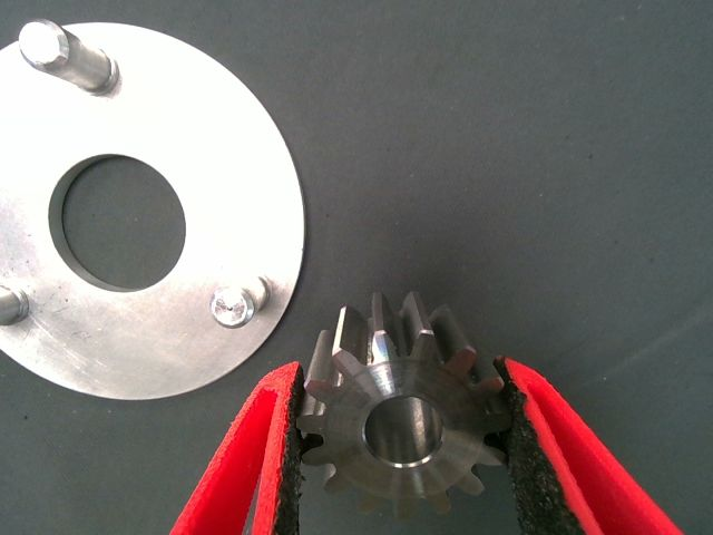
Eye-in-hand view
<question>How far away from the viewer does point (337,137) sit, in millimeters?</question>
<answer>About 157 mm</answer>
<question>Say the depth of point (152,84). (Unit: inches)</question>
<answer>About 5.7 in</answer>
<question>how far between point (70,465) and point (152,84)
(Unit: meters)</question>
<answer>About 0.155 m</answer>
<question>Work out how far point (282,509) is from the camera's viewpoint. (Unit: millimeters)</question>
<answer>About 61 mm</answer>
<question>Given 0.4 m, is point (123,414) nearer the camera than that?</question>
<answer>Yes</answer>
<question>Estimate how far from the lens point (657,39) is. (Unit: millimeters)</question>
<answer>About 155 mm</answer>
